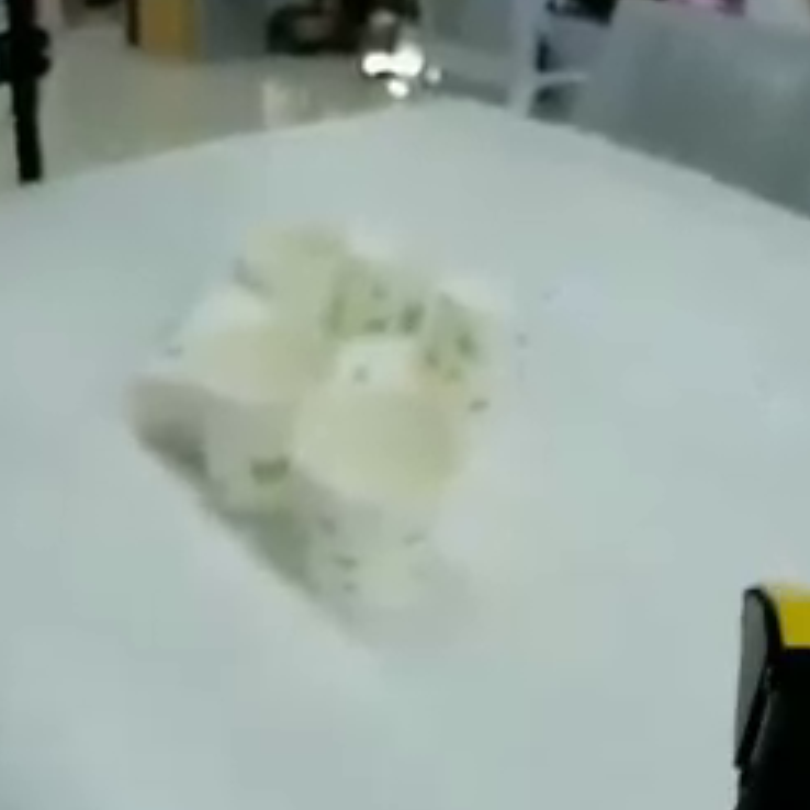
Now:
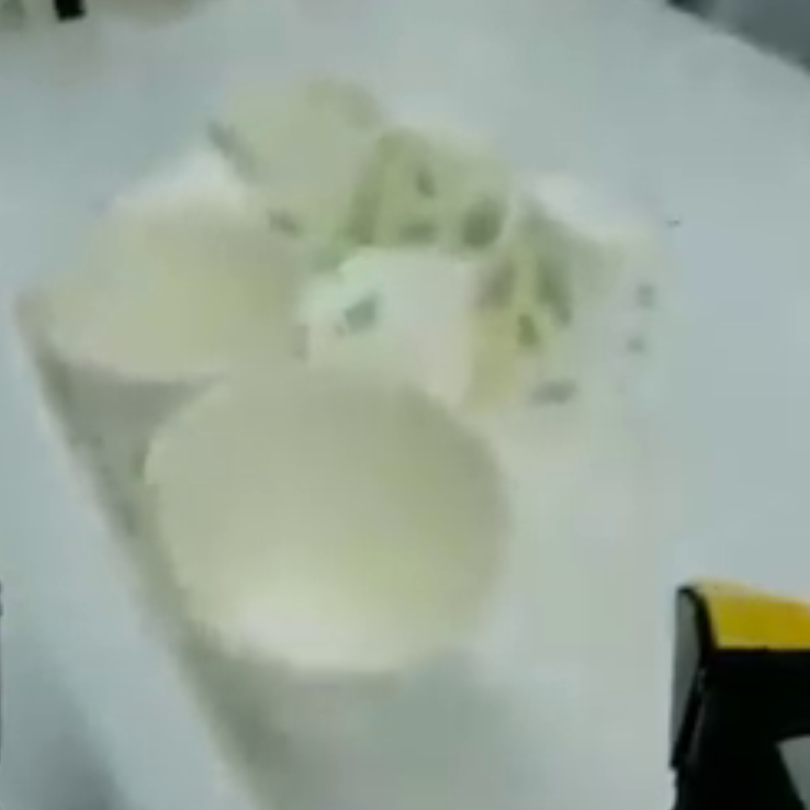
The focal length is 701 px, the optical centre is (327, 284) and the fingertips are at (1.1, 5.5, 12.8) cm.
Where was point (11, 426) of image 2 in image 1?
[140, 479]
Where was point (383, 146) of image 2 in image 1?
[345, 269]
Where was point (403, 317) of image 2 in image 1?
[382, 374]
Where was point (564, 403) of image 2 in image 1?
[482, 412]
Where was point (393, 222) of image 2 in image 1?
[357, 318]
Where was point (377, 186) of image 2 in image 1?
[342, 294]
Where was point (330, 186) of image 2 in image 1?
[316, 297]
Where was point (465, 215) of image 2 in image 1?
[402, 311]
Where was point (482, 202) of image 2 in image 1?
[414, 300]
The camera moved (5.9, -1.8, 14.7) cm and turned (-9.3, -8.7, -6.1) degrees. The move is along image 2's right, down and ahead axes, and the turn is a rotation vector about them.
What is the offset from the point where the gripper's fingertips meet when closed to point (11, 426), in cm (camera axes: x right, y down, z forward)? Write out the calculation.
Match in image 1: (140, 479)
Lens distortion: noticeable, but triangulation still works here
Corrected for the turn = (140, 479) rotated by (9.3, 8.7, 6.1) degrees = (242, 343)
Shift in x = 242 − 11 = 231 px
Pixels from centre = 242 − 327 = -85 px
Depth = (focal length × move right − pixels from centre × move ahead) ÷ shift = (701 × 5.9 − (-85) × 14.7) ÷ 231 = (4135.9 − (-1249.5)) ÷ 231 = 5385.4 ÷ 231 = 23.3 cm
Right of the camera ≈ -11.5 cm
Down from the camera ≈ 5.2 cm
Offset = (right, down, depth) − fingertips = (-11.5, 5.2, 23.3) − (1.1, 5.5, 12.8) = (-12.6, -0.3, 10.5) cm
Between the fingers? no
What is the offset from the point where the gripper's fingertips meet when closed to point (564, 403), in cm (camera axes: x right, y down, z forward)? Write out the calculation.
Match in image 1: (482, 412)
Lens distortion: small
Corrected for the turn = (482, 412) rotated by (9.3, 8.7, 6.1) degrees = (585, 322)
Shift in y = 322 − 403 = -81 px
Pixels from centre = 322 − 284 = 38 px
Depth = (focal length × move down − pixels from centre × move ahead) ÷ shift = (701 × (-1.8) − 38 × 14.7) ÷ (-81) = (-1261.8 − 558.6) ÷ (-81) = -1820.4 ÷ (-81) = 22.5 cm
Right of the camera ≈ 8.0 cm
Down from the camera ≈ 4.0 cm
Offset = (right, down, depth) − fingertips = (8.0, 4.0, 22.5) − (1.1, 5.5, 12.8) = (6.9, -1.5, 9.7) cm
Between the fingers? no
